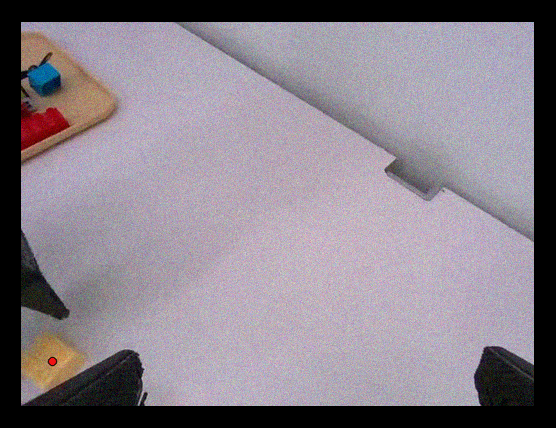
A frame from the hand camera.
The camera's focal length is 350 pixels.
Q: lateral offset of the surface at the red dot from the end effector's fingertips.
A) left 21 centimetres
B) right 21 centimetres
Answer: A
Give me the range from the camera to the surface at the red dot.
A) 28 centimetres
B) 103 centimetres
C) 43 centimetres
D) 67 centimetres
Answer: A
